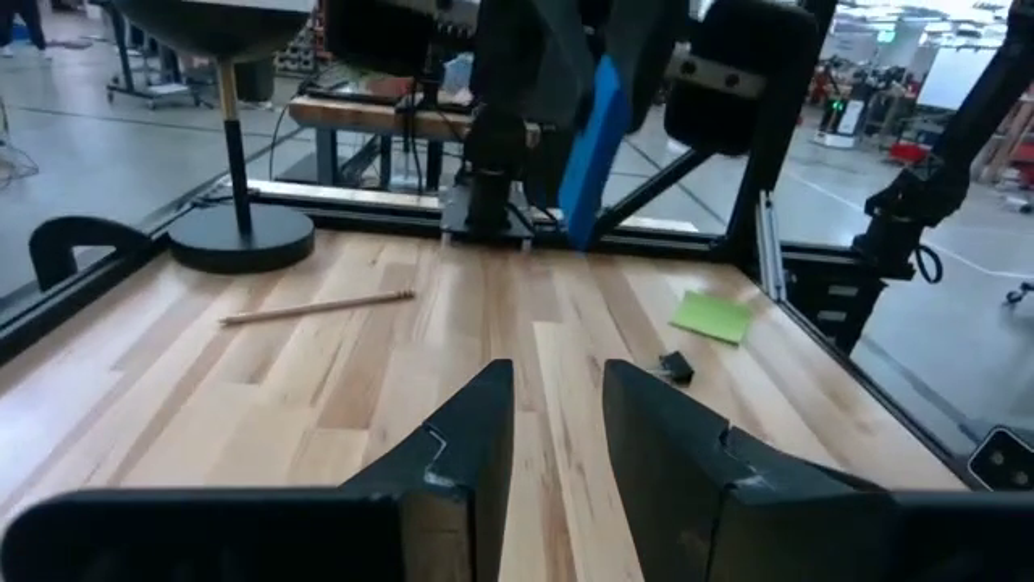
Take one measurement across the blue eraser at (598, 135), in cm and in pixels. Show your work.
Physical size ≈ 5.0 cm
Edge pixels: (568, 240), (618, 71)
Size in pixels = √((618 - 568)² + (240 - 71)²) = 176 px
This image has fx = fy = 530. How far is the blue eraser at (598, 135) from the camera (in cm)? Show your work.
Distance = focal length · physical size / size in pixels = 530 · 5.0 / 176 = 15.1 cm
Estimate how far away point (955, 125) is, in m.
0.698
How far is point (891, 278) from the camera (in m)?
0.782
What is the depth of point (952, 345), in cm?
248.3
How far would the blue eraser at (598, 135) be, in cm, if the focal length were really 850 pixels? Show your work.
Distance = focal length · physical size / size in pixels = 850 · 5.0 / 176 = 24.1 cm
